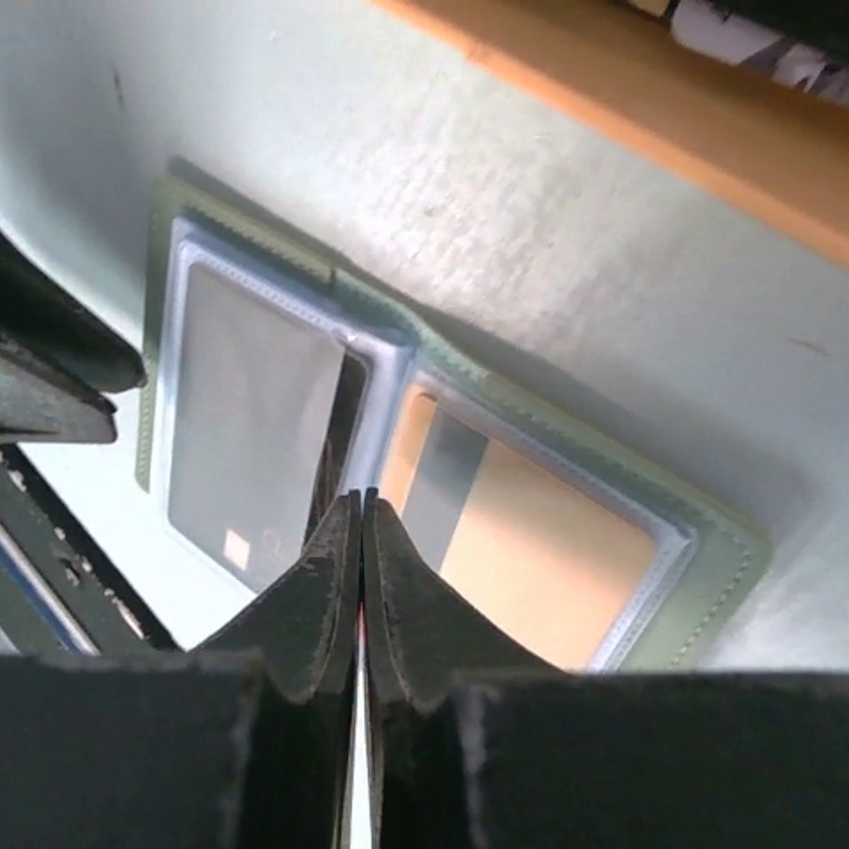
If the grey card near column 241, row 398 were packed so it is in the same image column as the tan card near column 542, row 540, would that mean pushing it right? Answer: Yes
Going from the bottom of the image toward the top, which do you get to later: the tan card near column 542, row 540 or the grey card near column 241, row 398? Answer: The grey card
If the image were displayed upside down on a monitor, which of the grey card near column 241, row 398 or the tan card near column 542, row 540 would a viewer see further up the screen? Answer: The tan card
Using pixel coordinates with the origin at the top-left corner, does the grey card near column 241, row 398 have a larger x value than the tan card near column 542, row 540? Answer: No
